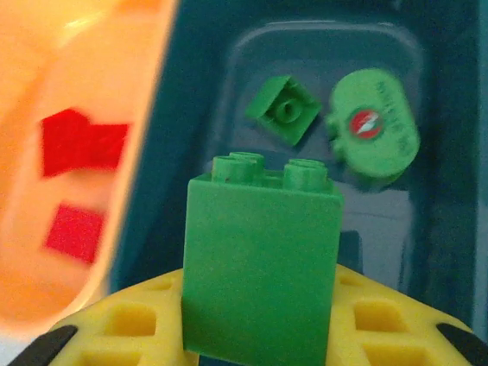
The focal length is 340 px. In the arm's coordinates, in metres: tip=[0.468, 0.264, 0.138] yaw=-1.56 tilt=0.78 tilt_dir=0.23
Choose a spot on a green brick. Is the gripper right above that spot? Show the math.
Green brick: at (263, 228)
Where the gripper would land: (253, 287)
Offset right in the image ≈ 0.008 m
Offset up in the image ≈ 0.014 m
Image right, in the arm's axes = (cos(yaw), sin(yaw)) = (cos(-1.56), sin(-1.56)) = (0.011, -1.000)
Image up, in the arm's axes = (-sin(yaw), cos(yaw)) = (1.000, 0.011)
Move = offset right × image right + offset up × image up = 0.008 × (0.011, -1.000) + 0.014 × (1.000, 0.011) = (0.014, -0.008) m
Target = tip + move = (0.468, 0.264) + (0.014, -0.008) = (0.482, 0.256) m
Length of the move = √(0.014² + (-0.008)²) = 0.016 m
Lined up (within 0.02 m)? 0.016 < 0.02, so yes
